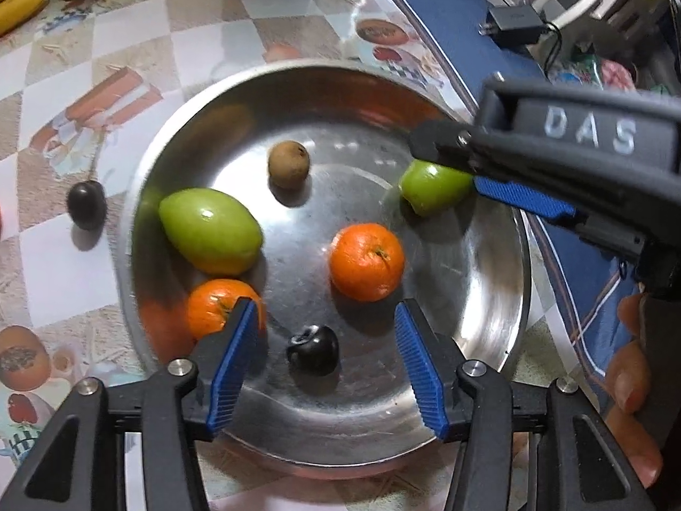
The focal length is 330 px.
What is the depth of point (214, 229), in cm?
14.2
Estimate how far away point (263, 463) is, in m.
0.114
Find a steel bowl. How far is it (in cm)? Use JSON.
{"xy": [354, 422], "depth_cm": 15.4}
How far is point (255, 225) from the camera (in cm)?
15.5
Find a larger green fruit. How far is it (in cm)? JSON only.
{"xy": [209, 226], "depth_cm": 14.2}
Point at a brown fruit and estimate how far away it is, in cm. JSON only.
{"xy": [289, 162], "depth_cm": 17.5}
